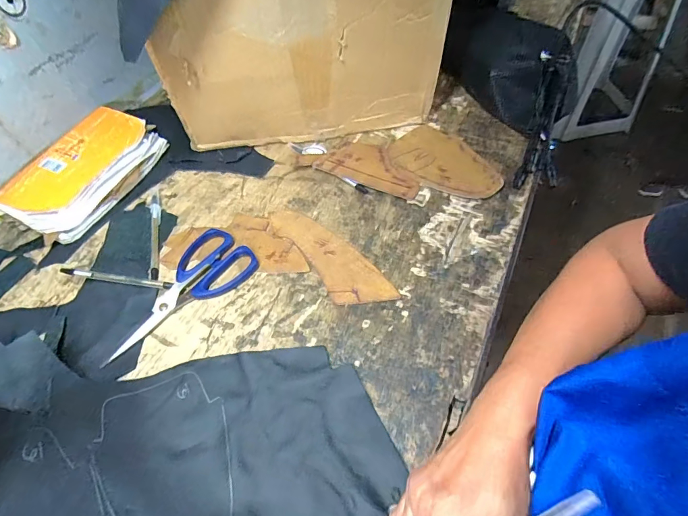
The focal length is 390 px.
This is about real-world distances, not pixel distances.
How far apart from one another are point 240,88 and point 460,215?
310mm

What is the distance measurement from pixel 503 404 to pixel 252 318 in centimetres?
24.5

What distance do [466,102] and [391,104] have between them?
13.2 cm

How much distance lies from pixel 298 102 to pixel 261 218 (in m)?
0.161

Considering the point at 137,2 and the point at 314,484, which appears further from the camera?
the point at 137,2

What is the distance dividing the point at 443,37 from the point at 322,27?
15.1 centimetres

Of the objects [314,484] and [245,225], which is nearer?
[314,484]

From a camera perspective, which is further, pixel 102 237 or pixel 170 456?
pixel 102 237

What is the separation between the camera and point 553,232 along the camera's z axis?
1.749 metres

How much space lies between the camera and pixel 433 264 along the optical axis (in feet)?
1.418

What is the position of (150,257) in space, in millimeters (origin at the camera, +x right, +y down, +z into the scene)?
(-230, 0, 453)

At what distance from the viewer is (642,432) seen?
22.4 centimetres

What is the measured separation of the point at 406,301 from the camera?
1.328 ft

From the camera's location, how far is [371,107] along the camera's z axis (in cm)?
53.9

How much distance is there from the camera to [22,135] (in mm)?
508

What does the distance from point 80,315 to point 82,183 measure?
181 mm

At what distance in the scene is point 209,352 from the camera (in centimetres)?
38.2

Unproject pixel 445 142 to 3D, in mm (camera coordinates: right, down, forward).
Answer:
(141, -160, 544)

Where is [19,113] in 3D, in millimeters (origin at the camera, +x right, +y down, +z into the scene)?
(-428, -191, 498)

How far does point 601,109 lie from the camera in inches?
64.19

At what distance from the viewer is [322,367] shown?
36.4 centimetres

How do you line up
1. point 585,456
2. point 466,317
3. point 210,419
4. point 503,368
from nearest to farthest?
point 585,456 → point 503,368 → point 210,419 → point 466,317

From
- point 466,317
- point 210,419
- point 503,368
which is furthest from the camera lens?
point 466,317
